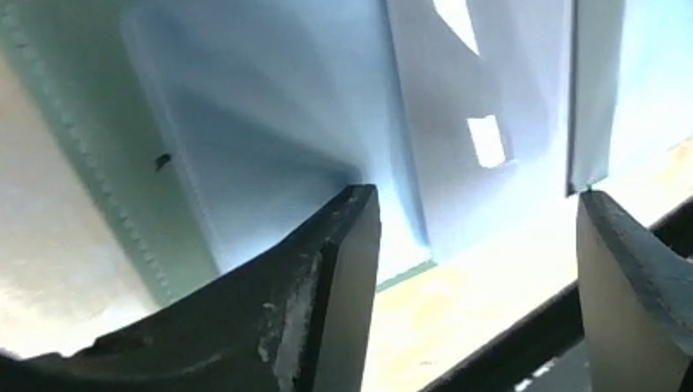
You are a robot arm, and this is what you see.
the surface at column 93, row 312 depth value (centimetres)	14.7
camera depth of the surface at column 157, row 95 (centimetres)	12.0
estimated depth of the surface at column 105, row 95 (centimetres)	11.7
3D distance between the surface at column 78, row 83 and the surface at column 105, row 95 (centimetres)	0.4
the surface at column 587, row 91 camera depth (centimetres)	16.1
